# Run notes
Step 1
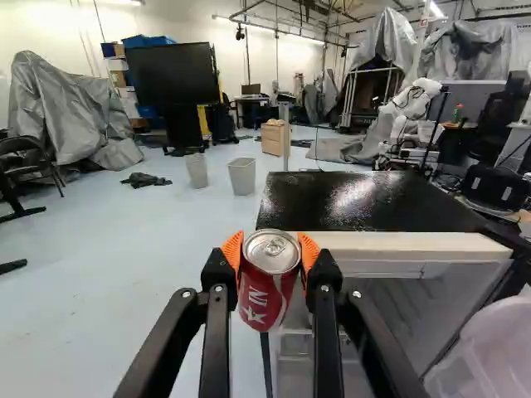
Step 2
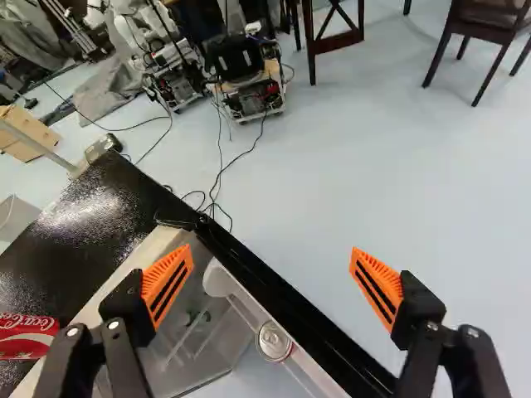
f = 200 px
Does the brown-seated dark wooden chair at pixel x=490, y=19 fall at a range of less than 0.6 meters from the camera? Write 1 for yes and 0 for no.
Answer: 0
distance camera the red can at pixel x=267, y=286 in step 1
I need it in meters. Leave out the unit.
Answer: 0.17
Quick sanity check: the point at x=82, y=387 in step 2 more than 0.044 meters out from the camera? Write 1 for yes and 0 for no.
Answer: 1
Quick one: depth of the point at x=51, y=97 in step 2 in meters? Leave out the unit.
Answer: 3.80
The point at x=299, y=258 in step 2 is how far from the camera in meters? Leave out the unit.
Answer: 1.04
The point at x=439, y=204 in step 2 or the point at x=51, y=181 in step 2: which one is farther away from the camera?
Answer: point at x=51, y=181 in step 2
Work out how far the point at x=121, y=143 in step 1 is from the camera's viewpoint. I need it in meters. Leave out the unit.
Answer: 3.48
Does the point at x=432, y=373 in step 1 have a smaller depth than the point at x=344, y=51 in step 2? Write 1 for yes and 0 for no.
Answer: 1
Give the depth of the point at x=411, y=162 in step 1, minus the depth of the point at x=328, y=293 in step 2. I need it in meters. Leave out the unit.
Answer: 1.16
